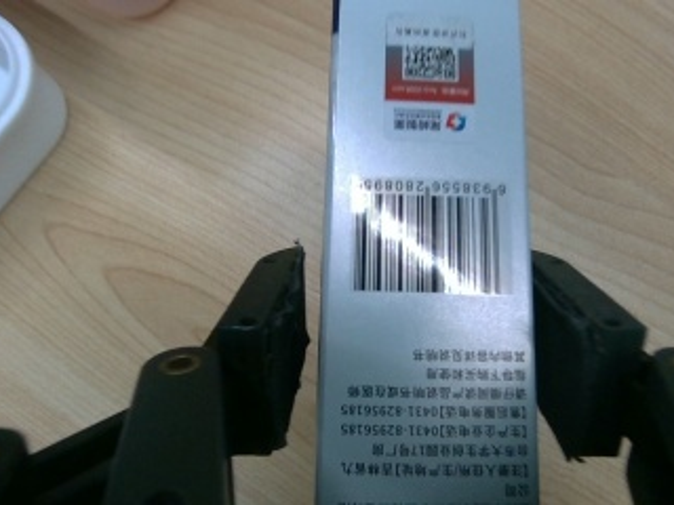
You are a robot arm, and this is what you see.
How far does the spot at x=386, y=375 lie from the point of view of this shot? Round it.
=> 7 cm.
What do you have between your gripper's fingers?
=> A silver box with printed text
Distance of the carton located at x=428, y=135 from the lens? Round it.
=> 8 cm.
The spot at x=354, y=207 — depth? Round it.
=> 8 cm.
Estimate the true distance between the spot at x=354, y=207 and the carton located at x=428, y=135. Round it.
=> 2 cm.
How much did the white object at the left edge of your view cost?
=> I can't tell from the photo
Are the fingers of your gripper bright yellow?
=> No, they're black
